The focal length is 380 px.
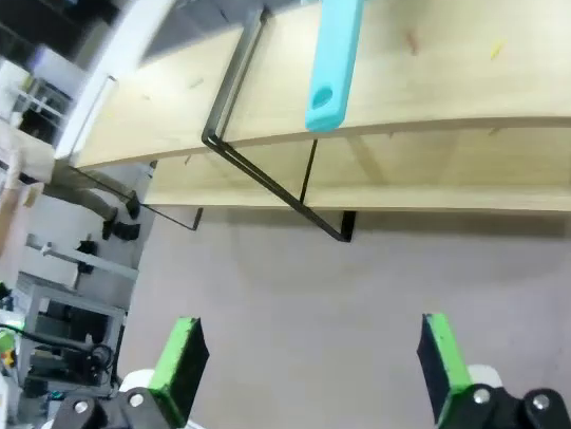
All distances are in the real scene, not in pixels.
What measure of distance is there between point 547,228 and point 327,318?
394mm

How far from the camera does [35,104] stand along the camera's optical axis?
407.5 centimetres

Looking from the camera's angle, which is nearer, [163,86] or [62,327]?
[163,86]

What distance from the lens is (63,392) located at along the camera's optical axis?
1.860m

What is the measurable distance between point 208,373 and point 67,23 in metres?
6.909

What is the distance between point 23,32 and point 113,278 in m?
5.203

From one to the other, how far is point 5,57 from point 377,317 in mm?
6823

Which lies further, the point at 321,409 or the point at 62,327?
the point at 62,327

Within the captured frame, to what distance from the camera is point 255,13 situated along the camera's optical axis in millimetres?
458

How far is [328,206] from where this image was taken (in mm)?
525

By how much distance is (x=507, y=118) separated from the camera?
249 mm

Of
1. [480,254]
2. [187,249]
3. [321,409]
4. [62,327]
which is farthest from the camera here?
[62,327]

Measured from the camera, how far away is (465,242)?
1.813 feet

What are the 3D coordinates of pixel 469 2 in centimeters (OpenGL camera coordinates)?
(17.5, 20.7, -30.1)

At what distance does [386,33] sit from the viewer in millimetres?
343

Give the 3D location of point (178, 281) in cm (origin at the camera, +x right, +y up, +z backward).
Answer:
(-25.7, -16.0, -88.3)

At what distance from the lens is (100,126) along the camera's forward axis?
0.655 meters
